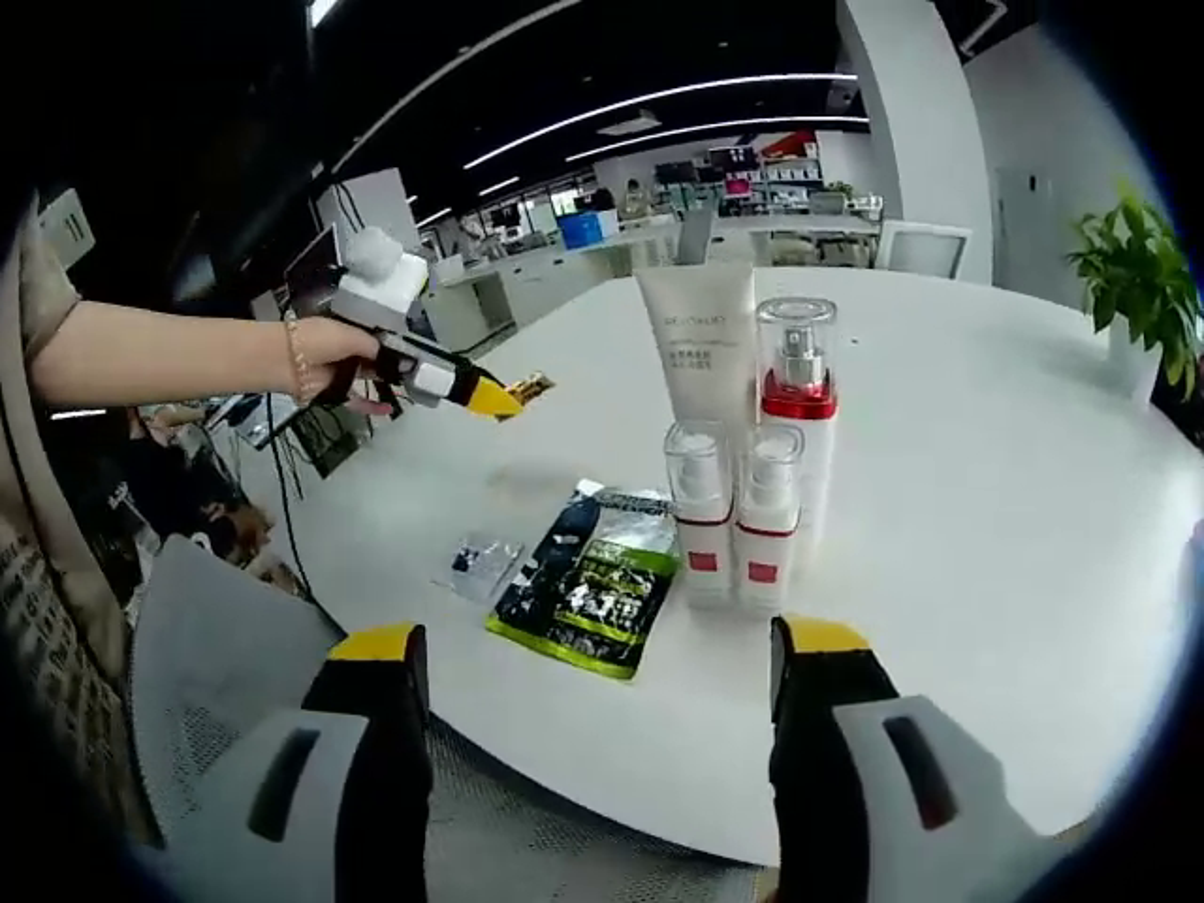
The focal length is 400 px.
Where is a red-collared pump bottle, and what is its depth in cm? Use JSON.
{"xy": [697, 443], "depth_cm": 16.8}
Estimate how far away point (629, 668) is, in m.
0.20
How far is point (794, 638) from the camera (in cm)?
8.7
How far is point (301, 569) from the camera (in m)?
0.35
